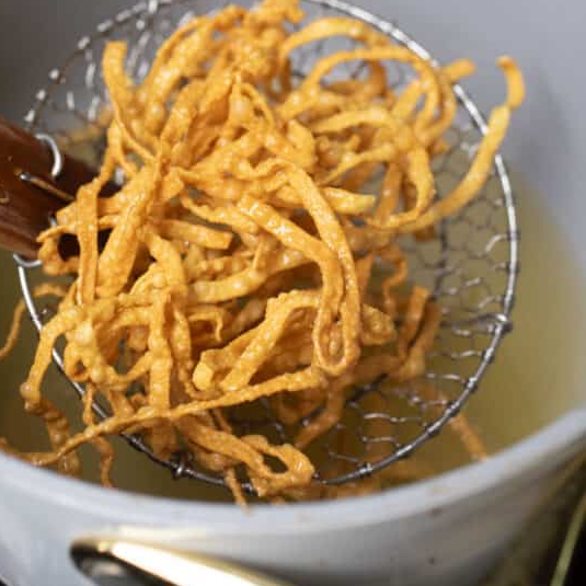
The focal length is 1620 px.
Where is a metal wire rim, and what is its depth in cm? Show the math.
Pixel: (467, 105)
Edge pixels: (135, 7), (449, 418)
Size in pixels = √((449 - 135)² + (418 - 7)²) = 517 px
Physical size ≈ 14.8 cm
Distance = focal length × physical size / size in pixels = 1620 × 14.8 / 517 = 46.4 cm
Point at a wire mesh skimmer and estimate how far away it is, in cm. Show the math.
Pixel: (433, 262)
Edge pixels: (110, 20), (473, 388)
Size in pixels = √((473 - 110)² + (388 - 20)²) = 517 px
Physical size ≈ 15.2 cm
Distance = focal length × physical size / size in pixels = 1620 × 15.2 / 517 = 47.6 cm
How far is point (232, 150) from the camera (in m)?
0.42
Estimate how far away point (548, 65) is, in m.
0.46
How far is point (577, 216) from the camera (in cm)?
47.1
